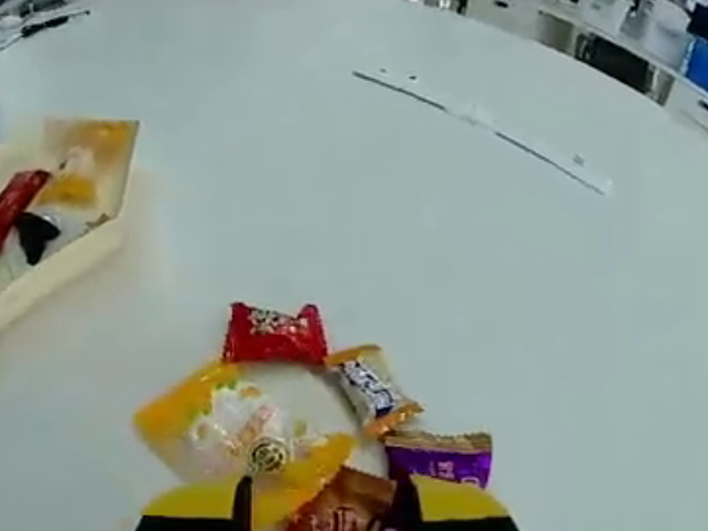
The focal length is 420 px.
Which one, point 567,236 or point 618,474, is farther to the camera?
point 567,236

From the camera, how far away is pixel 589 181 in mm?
327

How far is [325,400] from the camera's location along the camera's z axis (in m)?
0.16

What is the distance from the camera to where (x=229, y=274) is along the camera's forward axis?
207 millimetres

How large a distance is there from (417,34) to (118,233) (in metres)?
0.62

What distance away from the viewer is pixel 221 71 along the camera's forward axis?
0.42 m

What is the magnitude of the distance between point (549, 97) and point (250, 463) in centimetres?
54.9

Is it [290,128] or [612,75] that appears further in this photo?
[612,75]

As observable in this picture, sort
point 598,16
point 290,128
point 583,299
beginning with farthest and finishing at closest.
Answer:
point 598,16, point 290,128, point 583,299

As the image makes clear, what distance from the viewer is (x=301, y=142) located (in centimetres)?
30.8

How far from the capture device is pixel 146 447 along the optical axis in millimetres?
139

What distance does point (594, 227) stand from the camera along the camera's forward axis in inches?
10.92

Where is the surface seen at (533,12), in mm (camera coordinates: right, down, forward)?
(955, -1345, 1740)

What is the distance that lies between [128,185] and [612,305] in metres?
0.33

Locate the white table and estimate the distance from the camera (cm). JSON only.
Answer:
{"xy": [653, 354], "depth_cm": 19.7}

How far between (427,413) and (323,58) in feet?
1.47

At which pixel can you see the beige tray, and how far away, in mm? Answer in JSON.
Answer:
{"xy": [2, 244], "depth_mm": 194}

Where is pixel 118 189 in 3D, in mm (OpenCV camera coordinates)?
(-146, -50, 227)

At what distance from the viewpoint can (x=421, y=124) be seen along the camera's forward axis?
0.35 meters
